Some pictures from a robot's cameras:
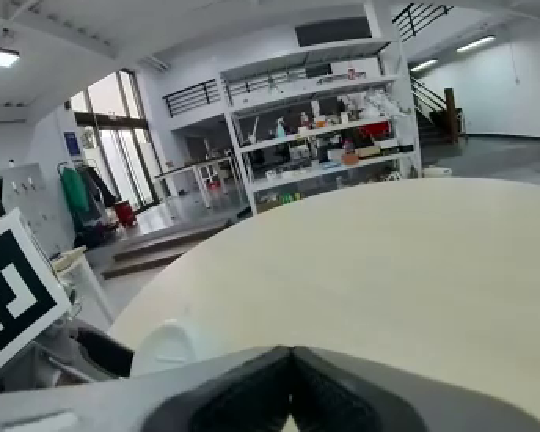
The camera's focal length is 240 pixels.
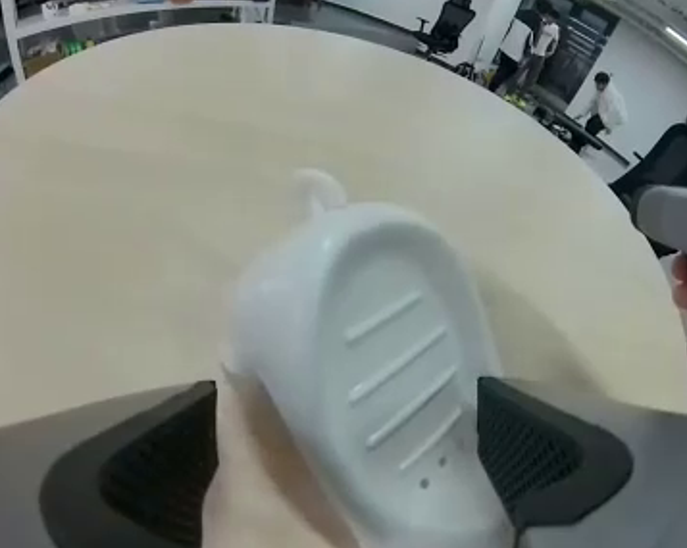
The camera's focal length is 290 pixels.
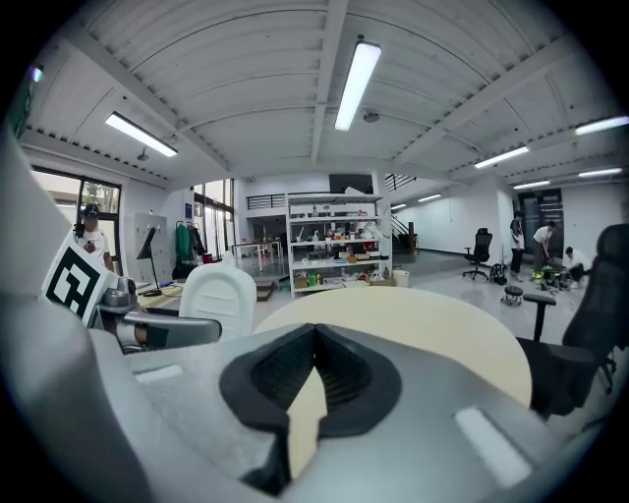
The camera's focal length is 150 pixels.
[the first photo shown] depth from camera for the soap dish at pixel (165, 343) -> 0.19 m
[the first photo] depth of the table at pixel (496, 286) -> 0.21 m
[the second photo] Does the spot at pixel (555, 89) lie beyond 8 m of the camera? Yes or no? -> no
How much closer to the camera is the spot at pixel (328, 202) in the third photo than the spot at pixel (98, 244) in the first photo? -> 0.64 m
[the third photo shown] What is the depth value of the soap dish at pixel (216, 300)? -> 0.14 m
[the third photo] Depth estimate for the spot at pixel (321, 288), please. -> 2.68 m
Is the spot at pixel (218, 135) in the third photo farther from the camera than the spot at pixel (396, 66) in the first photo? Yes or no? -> no
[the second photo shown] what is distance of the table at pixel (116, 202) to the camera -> 0.17 m
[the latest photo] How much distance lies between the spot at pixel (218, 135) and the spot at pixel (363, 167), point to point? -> 2.93 m
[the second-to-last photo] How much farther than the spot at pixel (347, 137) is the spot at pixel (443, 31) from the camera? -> 2.66 m
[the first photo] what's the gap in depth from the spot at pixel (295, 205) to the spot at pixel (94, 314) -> 1.71 m
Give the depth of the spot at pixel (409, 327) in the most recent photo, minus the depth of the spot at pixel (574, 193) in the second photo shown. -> 0.11 m
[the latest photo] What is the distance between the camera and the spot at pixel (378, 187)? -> 3.07 m
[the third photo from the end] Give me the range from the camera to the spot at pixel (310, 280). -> 0.36 m
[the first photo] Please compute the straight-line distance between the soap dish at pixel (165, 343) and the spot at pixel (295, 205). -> 0.64 m
